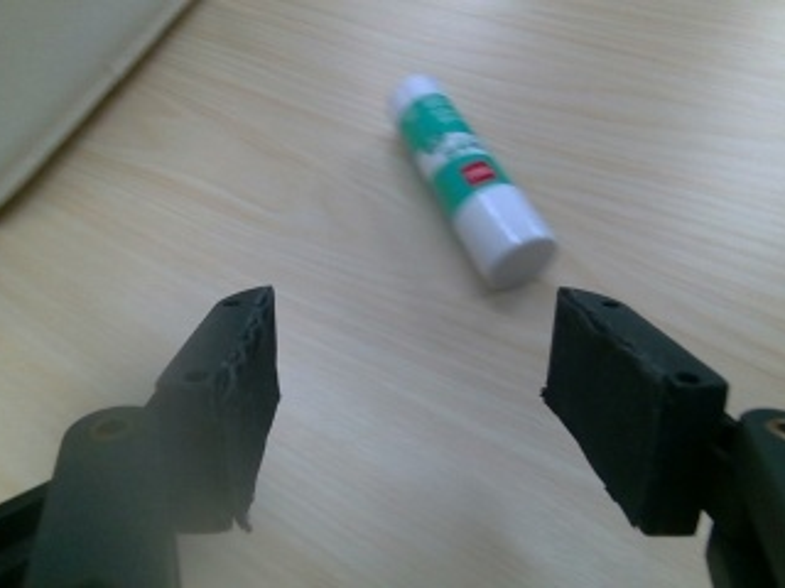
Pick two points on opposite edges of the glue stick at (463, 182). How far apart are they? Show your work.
True span ≈ 2.3 cm
Opposite edges: (441, 199), (494, 160)
Span in the image = sqrt((494 - 441)^2 + (199 - 160)^2) = 66 px
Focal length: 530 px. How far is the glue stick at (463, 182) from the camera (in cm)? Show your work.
Distance = focal length * true span / span in the image = 530 * 2.3 / 66 = 18.5 cm
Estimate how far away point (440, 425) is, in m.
0.16
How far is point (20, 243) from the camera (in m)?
0.21
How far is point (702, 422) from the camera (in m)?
0.07
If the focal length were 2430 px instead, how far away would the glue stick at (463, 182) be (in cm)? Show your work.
Distance = focal length * true span / span in the image = 2430 * 2.3 / 66 = 84.7 cm
